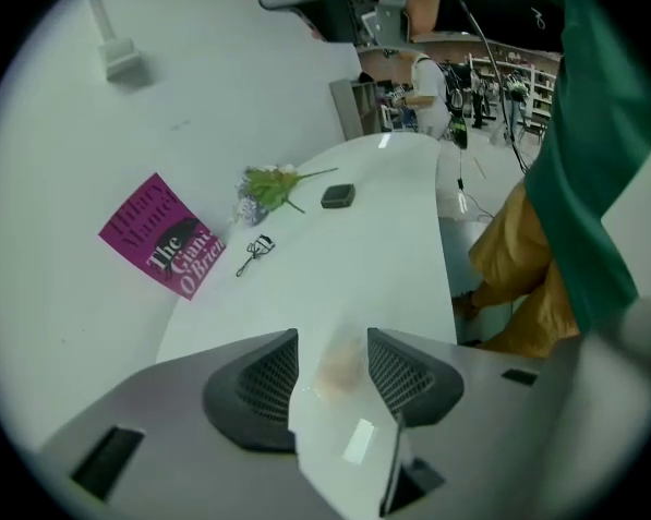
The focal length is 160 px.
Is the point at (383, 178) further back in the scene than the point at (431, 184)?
Yes.

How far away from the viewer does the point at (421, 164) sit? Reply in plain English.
That's 33.9cm.

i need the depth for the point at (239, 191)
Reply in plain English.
Maybe 36.1cm.

